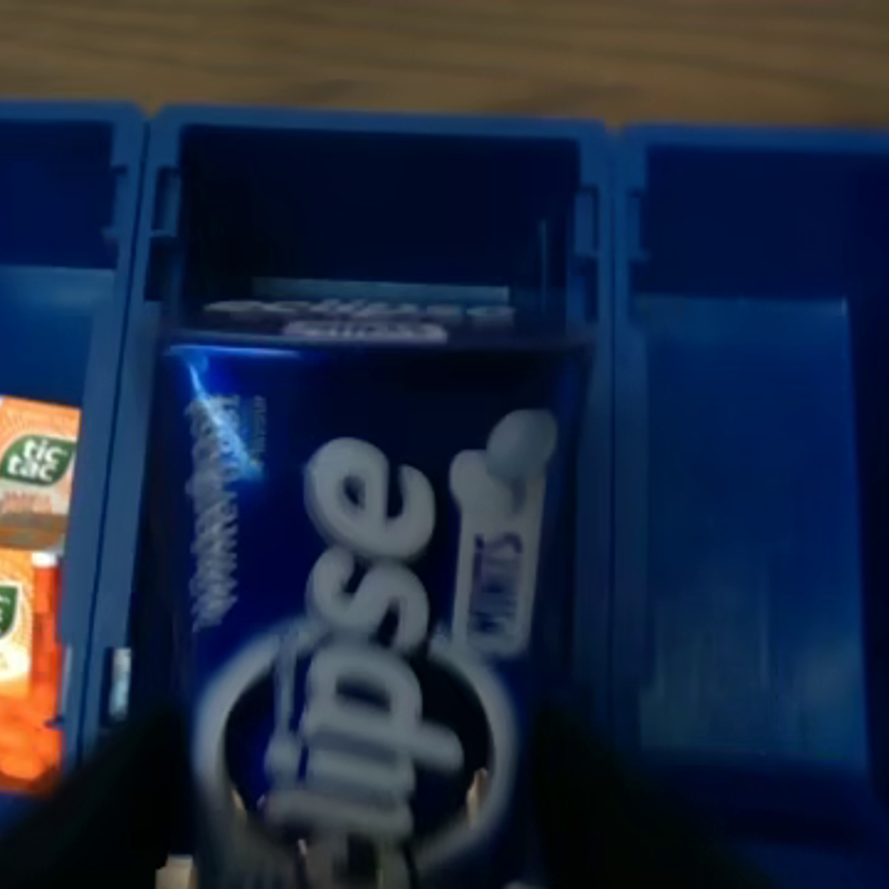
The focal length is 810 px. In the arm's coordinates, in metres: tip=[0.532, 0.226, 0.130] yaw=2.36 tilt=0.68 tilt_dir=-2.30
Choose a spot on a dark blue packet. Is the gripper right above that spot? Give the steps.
Dark blue packet: at (369, 544)
Spot straight below the gripper: (366, 700)
Error right in the picture ≈ 0.001 m
Error up in the picture ≈ 0.017 m
Picture right, in the arm's axes = (cos(yaw), sin(yaw)) = (cos(2.36), sin(2.36)) = (-0.710, 0.704)
Picture up, in the arm's axes = (-sin(yaw), cos(yaw)) = (-0.704, -0.710)
Move = error right · picture right + error up · picture up = 0.001 · (-0.710, 0.704) + 0.017 · (-0.704, -0.710) = (-0.013, -0.011) m
Goal = tip + move = (0.532, 0.226) + (-0.013, -0.011) = (0.519, 0.215) m
Length of the move = √((-0.013)² + (-0.011)²) = 0.017 m
Lined up (within 0.02 m)? 0.017 < 0.02, so yes
